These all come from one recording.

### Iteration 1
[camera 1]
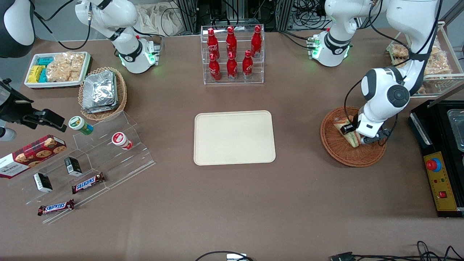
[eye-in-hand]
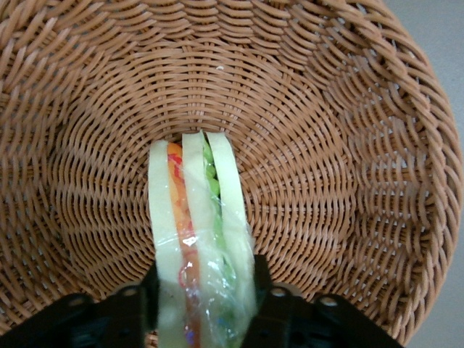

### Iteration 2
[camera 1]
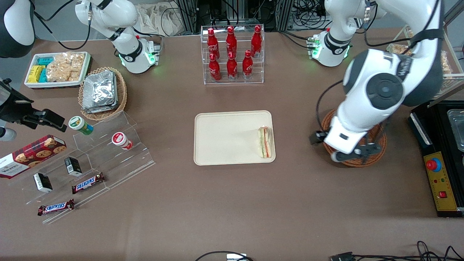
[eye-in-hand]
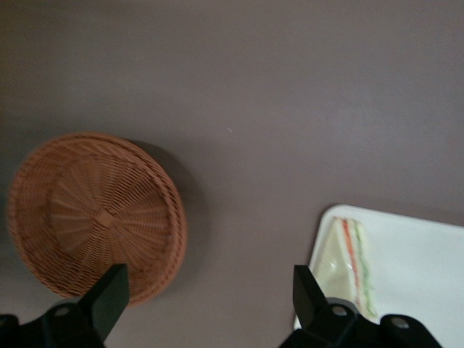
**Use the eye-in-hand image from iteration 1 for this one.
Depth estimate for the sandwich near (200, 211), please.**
0.141 m.

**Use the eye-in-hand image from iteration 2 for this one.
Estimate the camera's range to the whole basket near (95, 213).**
Looks like 0.478 m.

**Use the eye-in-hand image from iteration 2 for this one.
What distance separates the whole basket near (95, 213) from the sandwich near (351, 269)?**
I'd say 0.435 m.

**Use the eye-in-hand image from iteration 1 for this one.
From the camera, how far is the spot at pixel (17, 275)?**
Depth: 0.186 m.

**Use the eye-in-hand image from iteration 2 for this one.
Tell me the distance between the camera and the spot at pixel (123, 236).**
Its depth is about 0.481 m.

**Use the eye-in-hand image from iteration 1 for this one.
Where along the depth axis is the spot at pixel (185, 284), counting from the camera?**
I'd say 0.134 m.

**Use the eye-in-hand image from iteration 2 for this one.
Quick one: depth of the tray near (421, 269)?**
Approximately 0.468 m.

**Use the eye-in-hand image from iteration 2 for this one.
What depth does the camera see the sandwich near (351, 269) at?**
I'd estimate 0.450 m.

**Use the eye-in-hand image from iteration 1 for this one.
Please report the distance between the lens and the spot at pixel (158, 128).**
Roughly 0.186 m from the viewpoint.

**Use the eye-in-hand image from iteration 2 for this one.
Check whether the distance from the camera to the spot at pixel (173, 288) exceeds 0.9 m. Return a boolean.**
False

